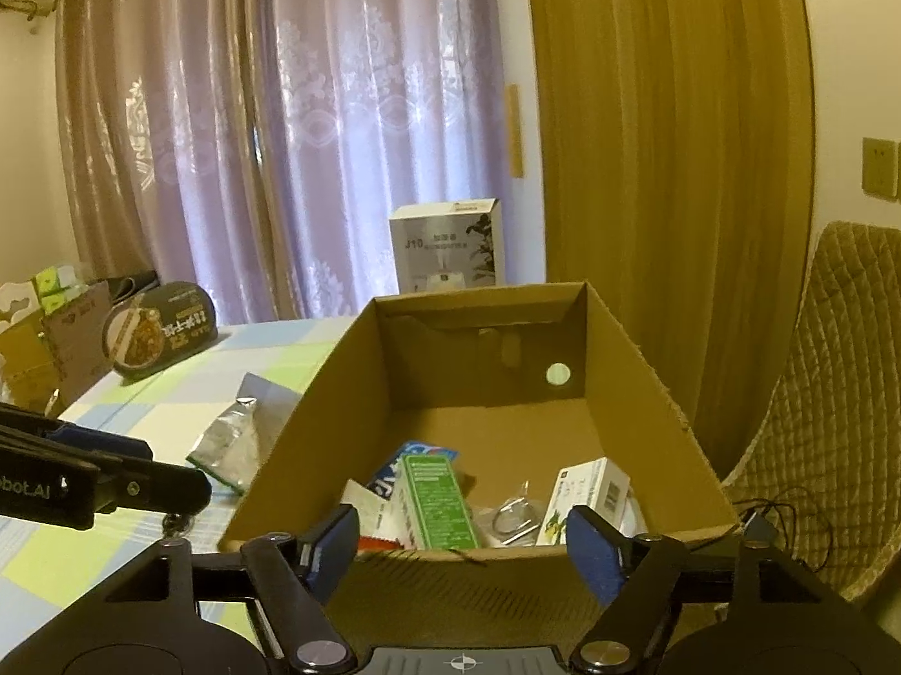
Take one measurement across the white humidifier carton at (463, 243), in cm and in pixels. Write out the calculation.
Physical size ≈ 14.4 cm
Edge pixels: (393, 251), (503, 240)
Size in pixels = √((503 - 393)² + (251 - 240)²) = 111 px
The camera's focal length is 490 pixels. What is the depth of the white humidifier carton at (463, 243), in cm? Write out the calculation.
Depth = focal length × physical size / size in pixels = 490 × 14.4 / 111 = 63.6 cm
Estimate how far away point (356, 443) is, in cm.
37.7
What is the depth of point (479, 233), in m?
0.580
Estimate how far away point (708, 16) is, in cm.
51.1
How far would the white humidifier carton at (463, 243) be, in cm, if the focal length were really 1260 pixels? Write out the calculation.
Depth = focal length × physical size / size in pixels = 1260 × 14.4 / 111 = 163.5 cm
